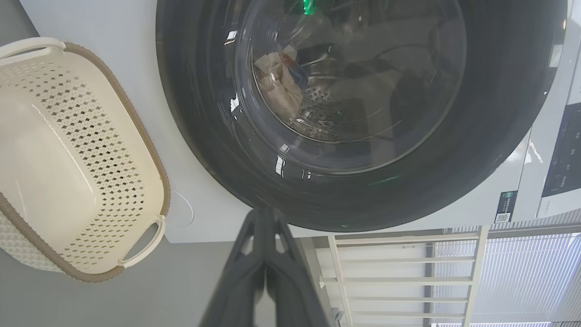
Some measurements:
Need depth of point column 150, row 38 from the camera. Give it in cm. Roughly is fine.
37cm from the camera.
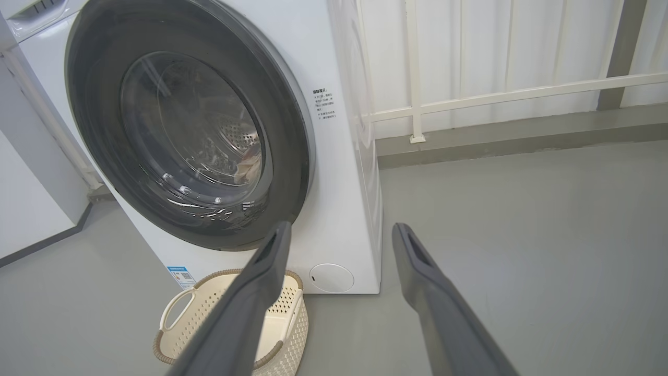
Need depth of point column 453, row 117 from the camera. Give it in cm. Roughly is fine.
123cm from the camera.
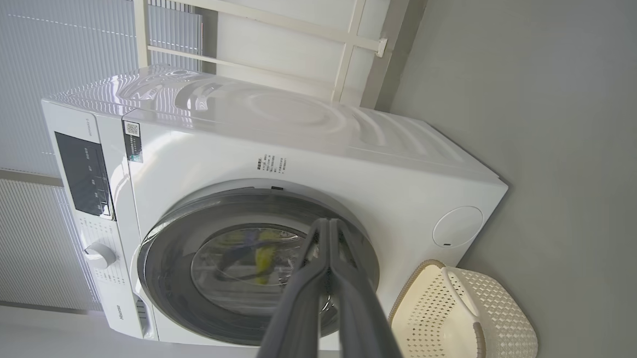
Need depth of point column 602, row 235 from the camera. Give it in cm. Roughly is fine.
34cm from the camera.
